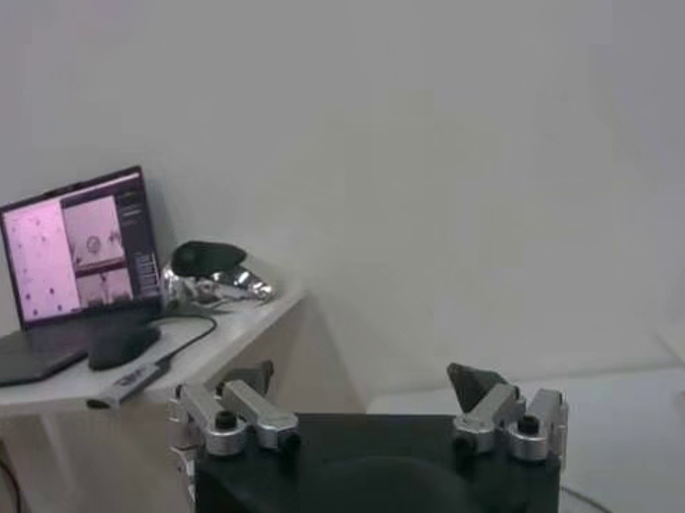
Distance from camera: which is greater, the laptop at x=73, y=250 or the spot at pixel x=173, y=346?
The laptop at x=73, y=250
So which is further, the spot at pixel x=603, y=244 or the spot at pixel x=339, y=268?
The spot at pixel x=339, y=268
Along the viewing direction, how far away is the spot at pixel x=262, y=55 in inches?
28.0 inches
Please report the distance between the lens and the spot at pixel x=229, y=275. Give it in inches.
27.9 inches
Give me the direct distance from the laptop at x=73, y=250 to the spot at pixel x=339, y=268. Give it in inches.
19.7 inches
How far do you reckon the spot at pixel x=262, y=55 is from the spot at pixel x=50, y=166 in inches?
18.4 inches
what is distance between the spot at pixel x=424, y=201 and the spot at pixel x=603, y=244
Give it in inches.
10.0 inches
How far do you reckon the spot at pixel x=229, y=275 is from the spot at pixel x=173, y=346 in inches?
6.8 inches
